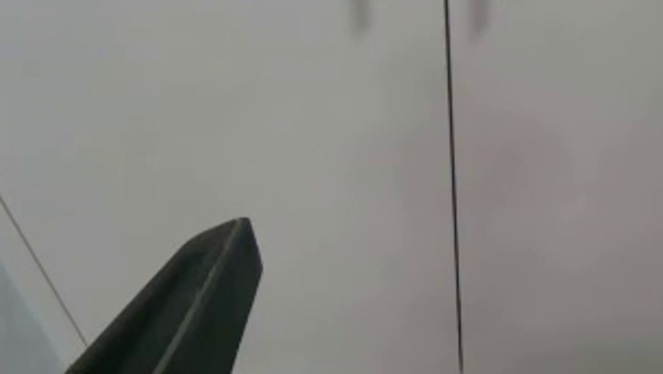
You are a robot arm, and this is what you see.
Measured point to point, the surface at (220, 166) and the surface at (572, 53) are 295 millimeters apart.
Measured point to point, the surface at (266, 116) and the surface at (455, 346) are 303 millimeters apart.
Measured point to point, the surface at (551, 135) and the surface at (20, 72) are 404 millimeters apart.
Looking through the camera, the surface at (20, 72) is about 596 millimeters away.
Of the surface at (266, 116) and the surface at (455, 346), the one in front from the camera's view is the surface at (266, 116).
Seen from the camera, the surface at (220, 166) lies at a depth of 610 millimeters.
